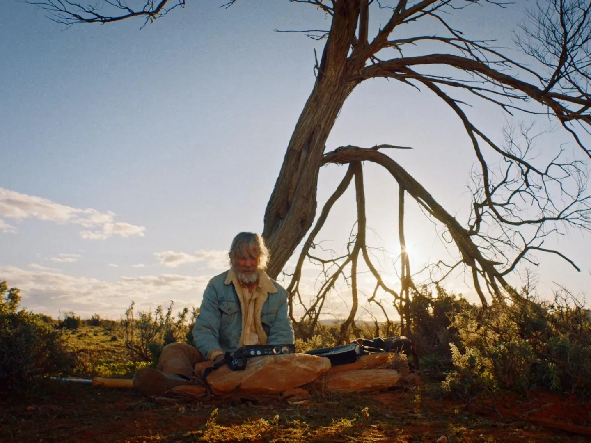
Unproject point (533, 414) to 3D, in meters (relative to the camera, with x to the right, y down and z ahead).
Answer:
(2.03, 1.65, 4.39)

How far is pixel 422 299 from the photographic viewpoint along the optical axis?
968 cm

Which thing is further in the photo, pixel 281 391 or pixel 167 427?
pixel 281 391

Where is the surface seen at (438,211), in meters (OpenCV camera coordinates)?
(2.75, -0.19, 10.00)

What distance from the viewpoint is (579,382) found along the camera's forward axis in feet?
15.7

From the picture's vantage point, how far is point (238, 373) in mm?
5206

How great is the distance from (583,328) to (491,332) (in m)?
0.94

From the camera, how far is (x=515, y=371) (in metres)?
4.85

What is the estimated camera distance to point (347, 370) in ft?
19.6

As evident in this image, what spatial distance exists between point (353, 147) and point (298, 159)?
1.85m

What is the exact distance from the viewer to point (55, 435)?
4.02 m

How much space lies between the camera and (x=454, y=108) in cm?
1017

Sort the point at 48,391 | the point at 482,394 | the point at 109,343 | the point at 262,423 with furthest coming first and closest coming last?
the point at 109,343
the point at 48,391
the point at 482,394
the point at 262,423

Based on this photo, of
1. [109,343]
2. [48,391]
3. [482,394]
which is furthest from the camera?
[109,343]

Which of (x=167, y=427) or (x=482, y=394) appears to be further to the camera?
(x=482, y=394)

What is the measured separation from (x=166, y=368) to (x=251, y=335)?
100 cm

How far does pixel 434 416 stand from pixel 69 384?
4136 millimetres

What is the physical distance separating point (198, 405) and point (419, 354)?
14.4 feet

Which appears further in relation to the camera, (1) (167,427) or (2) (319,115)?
(2) (319,115)

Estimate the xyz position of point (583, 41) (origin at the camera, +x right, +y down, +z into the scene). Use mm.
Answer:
(4302, -2696, 7643)

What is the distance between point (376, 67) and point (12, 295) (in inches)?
317

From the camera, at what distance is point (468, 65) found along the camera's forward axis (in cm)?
926

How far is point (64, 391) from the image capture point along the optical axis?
5927mm
